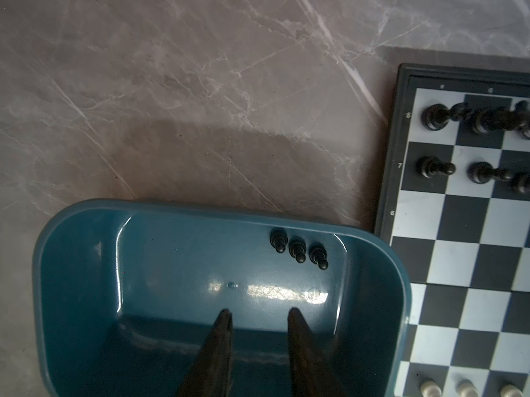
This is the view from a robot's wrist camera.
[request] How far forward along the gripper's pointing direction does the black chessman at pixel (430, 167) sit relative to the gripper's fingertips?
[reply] ~0.092 m.
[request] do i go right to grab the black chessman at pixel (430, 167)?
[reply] Yep.
